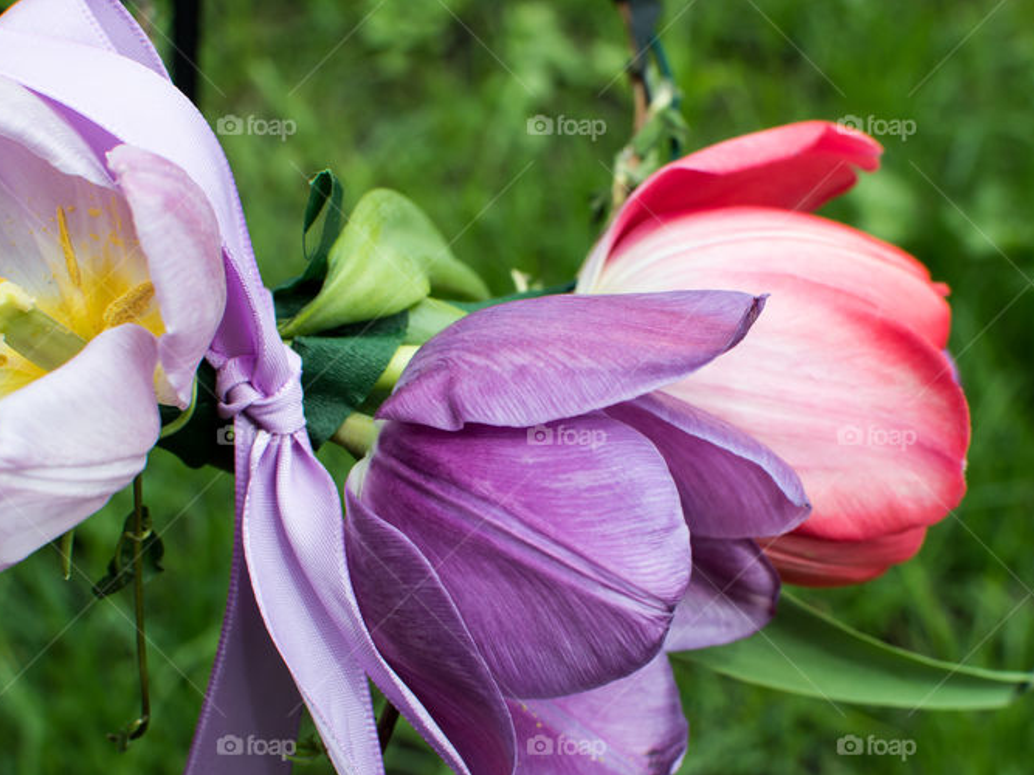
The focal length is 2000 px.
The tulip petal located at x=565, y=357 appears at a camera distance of 22.9 centimeters.
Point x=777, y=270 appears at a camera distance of 25.9 centimeters.
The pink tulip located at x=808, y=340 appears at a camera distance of 25.1 centimeters.
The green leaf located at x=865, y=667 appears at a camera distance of 29.5 centimeters.
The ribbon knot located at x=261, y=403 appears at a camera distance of 22.9 centimeters.
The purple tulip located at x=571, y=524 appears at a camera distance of 23.0 centimeters.
